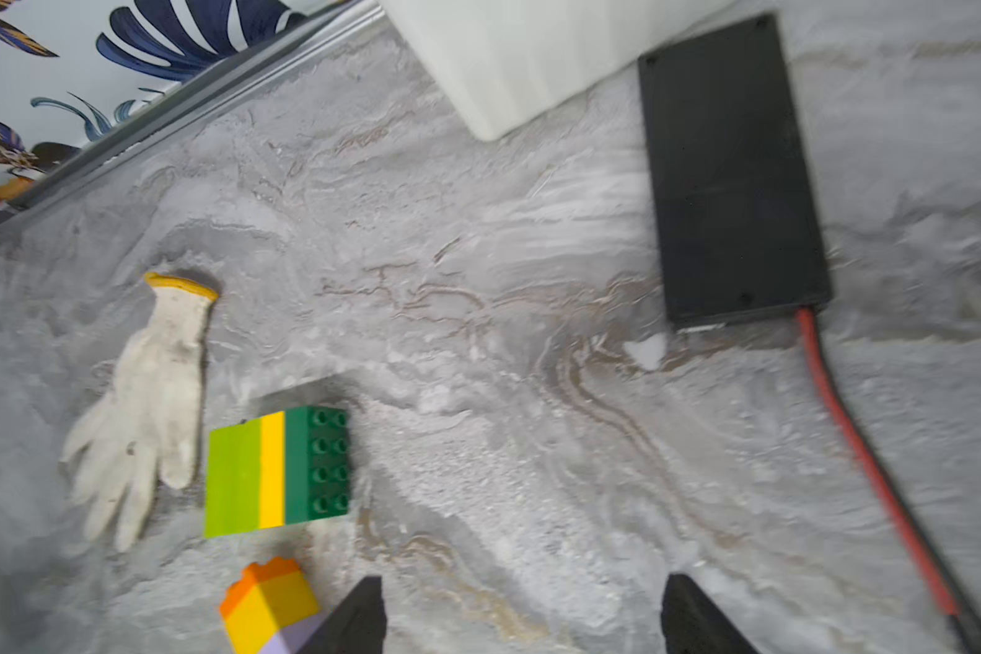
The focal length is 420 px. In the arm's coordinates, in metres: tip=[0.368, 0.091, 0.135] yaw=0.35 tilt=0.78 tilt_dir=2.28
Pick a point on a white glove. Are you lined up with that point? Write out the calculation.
White glove: at (139, 429)
Going straight down, the gripper lands at: (612, 535)
Gap right in the image ≈ -0.375 m
Gap up in the image ≈ 0.058 m
Image right, in the arm's axes = (cos(yaw), sin(yaw)) = (cos(0.35), sin(0.35)) = (0.939, 0.343)
Image up, in the arm's axes = (-sin(yaw), cos(yaw)) = (-0.343, 0.939)
Move = gap right * image right + gap up * image up = -0.375 * (0.939, 0.343) + 0.058 * (-0.343, 0.939) = (-0.372, -0.074) m
New position = tip + move = (0.368, 0.091) + (-0.372, -0.074) = (-0.004, 0.017) m
Distance to move = sqrt((-0.372)^2 + (-0.074)^2) = 0.379 m
Lined up (within 0.02 m)? 0.379 >= 0.02, so no
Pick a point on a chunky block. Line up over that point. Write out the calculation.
Chunky block: at (279, 473)
Going straight down, the gripper lands at: (612, 535)
Gap right in the image ≈ -0.193 m
Gap up in the image ≈ 0.027 m
Image right, in the arm's axes = (cos(yaw), sin(yaw)) = (cos(0.35), sin(0.35)) = (0.939, 0.343)
Image up, in the arm's axes = (-sin(yaw), cos(yaw)) = (-0.343, 0.939)
Move = gap right * image right + gap up * image up = -0.193 * (0.939, 0.343) + 0.027 * (-0.343, 0.939) = (-0.190, -0.041) m
New position = tip + move = (0.368, 0.091) + (-0.190, -0.041) = (0.178, 0.050) m
Distance to move = sqrt((-0.190)^2 + (-0.041)^2) = 0.194 m
Lined up before the move (within 0.02 m)? 0.194 >= 0.02, so no
